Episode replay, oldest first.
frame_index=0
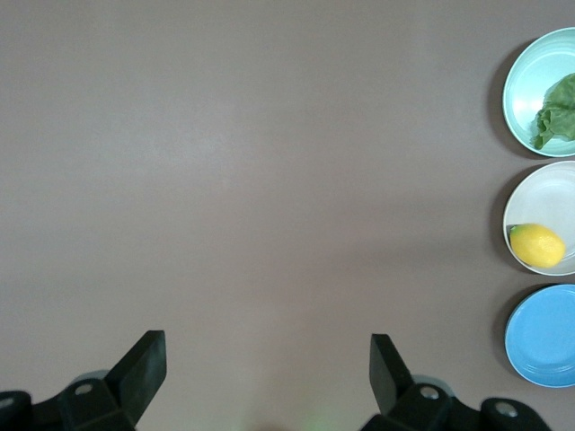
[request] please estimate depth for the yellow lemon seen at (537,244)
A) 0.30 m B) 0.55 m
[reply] B
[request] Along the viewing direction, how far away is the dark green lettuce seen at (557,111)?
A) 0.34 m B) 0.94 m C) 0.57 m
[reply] C
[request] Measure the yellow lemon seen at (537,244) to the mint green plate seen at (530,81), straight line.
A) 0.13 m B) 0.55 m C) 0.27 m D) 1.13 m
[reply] C
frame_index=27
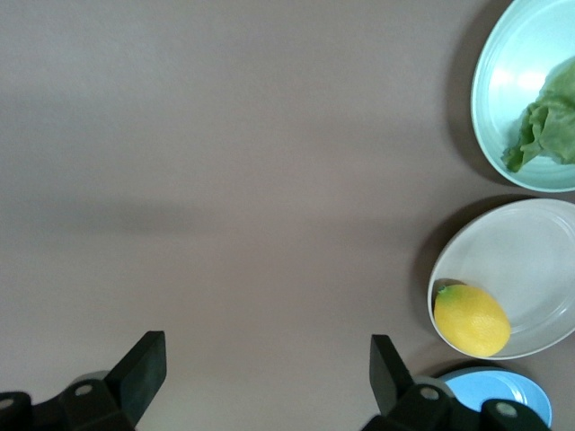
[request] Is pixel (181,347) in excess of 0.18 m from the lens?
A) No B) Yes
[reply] B
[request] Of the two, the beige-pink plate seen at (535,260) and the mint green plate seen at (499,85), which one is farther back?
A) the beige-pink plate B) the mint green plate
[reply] A
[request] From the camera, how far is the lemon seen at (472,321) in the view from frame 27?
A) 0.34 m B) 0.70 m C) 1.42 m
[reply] A
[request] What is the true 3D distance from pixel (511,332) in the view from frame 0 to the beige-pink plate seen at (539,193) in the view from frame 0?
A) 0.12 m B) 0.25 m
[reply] B
